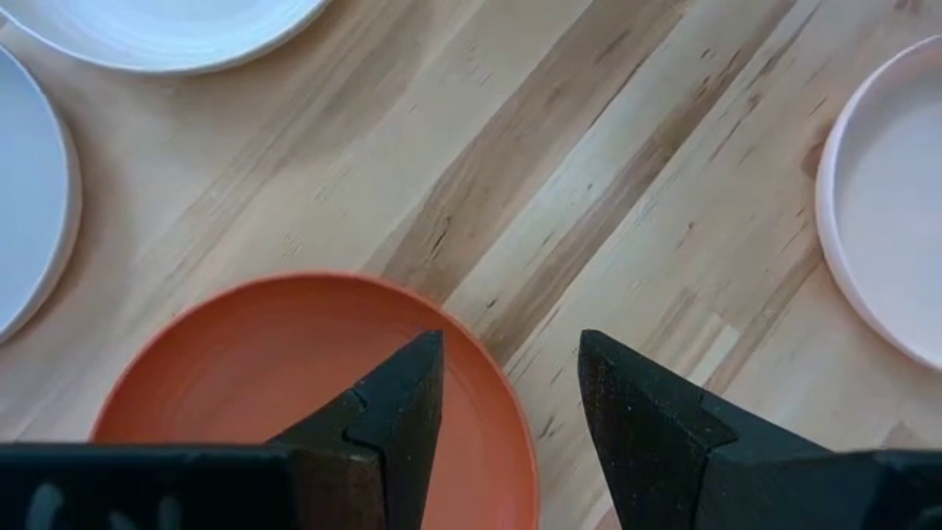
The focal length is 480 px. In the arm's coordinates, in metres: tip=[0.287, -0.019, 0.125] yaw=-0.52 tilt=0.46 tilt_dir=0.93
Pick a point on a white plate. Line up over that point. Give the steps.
White plate: pixel (40, 186)
Where the gripper would land: (479, 336)
Error right in the picture ≈ -0.221 m
Error up in the picture ≈ 0.075 m
Picture right, in the arm's axes = (cos(yaw), sin(yaw)) = (cos(-0.52), sin(-0.52)) = (0.868, -0.497)
Picture up, in the arm's axes = (-sin(yaw), cos(yaw)) = (0.497, 0.868)
Move = error right × picture right + error up × picture up = -0.221 × (0.868, -0.497) + 0.075 × (0.497, 0.868) = (-0.155, 0.175) m
Target = tip + move = (0.287, -0.019) + (-0.155, 0.175) = (0.132, 0.156) m
Length of the move = √((-0.155)² + 0.175²) = 0.234 m
Lined up to begin with (within 0.02 m)? 0.234 ≥ 0.02, so no
